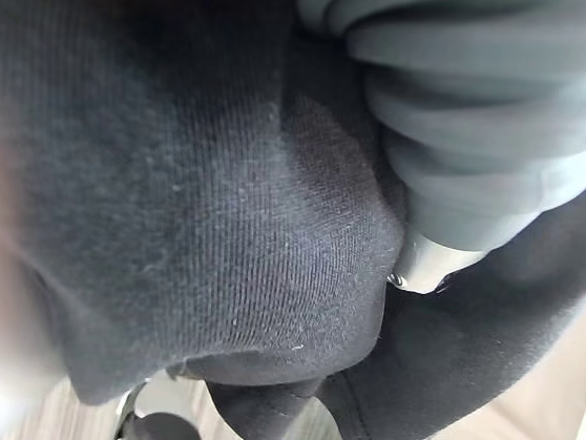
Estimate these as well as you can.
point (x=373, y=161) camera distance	6.5 cm.
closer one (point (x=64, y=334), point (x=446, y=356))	Point (x=64, y=334).
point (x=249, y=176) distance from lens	5.4 cm.
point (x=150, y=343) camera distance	6.0 cm.
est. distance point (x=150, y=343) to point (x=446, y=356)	7.7 cm.
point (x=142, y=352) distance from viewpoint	6.1 cm.
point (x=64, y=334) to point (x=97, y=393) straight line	1.9 cm.
